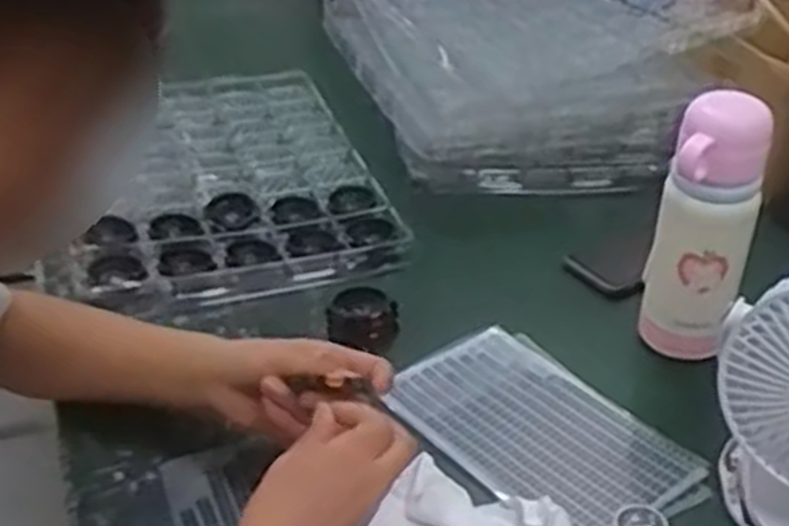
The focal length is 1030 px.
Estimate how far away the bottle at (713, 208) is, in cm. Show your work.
Edge pixels: (738, 91), (671, 359)
Real size ~ 21.2 cm
Size in the image = sqrt((738 - 671)**2 + (359 - 91)**2) = 276 px
Depth = focal length * real size / size in the image = 1030 * 21.2 / 276 = 79.1 cm
